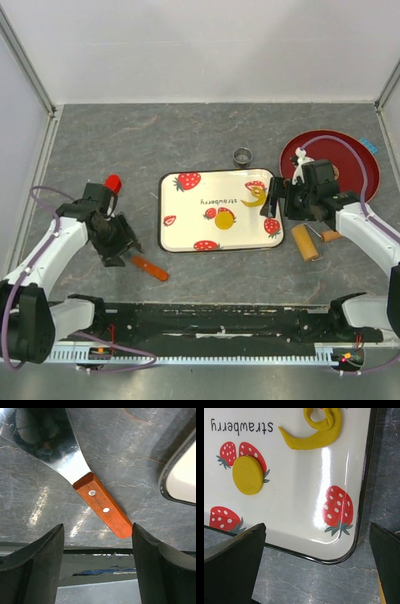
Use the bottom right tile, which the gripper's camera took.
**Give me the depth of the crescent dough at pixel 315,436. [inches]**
7.7 in.

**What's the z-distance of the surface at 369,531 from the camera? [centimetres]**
14.2 cm.

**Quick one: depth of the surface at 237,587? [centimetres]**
10.1 cm.

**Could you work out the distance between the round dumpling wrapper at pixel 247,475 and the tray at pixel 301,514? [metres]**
0.093 m.

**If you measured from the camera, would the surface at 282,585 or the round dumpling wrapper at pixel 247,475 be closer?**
The round dumpling wrapper at pixel 247,475.

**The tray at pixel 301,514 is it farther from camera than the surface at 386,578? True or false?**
True.

